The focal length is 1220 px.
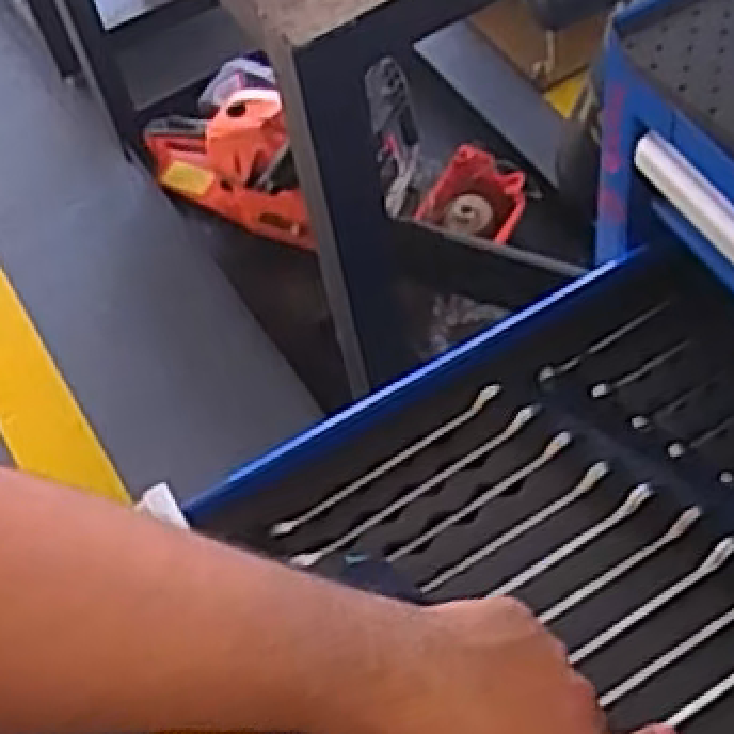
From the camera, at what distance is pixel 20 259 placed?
1.966 metres

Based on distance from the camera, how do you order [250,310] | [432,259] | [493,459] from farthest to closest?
[250,310]
[432,259]
[493,459]

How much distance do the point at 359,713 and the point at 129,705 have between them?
0.086 m

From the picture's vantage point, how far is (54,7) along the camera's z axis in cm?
194.8

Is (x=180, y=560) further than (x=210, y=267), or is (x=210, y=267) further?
(x=210, y=267)

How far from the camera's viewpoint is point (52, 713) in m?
0.412

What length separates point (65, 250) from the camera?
1.941m

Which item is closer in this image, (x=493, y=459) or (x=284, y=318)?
(x=493, y=459)

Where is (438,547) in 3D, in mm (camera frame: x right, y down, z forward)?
(38, 95, 652)

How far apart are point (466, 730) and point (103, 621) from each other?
154mm

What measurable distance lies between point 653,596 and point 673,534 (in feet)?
0.115

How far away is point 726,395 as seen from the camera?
0.678 m

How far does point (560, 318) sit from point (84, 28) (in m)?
1.421

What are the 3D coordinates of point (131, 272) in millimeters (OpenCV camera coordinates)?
(-355, -145, 1878)

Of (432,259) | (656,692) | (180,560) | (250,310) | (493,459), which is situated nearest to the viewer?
(180,560)

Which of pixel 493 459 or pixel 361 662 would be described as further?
pixel 493 459

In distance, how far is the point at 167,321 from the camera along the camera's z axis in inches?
72.69

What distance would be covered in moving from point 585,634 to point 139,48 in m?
1.651

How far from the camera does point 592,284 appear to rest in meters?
0.715

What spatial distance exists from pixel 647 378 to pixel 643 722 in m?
0.196

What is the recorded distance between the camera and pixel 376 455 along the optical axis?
681 mm

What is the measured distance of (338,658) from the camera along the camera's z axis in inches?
17.83

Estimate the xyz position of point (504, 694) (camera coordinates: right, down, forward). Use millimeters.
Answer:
(56, 131, 495)
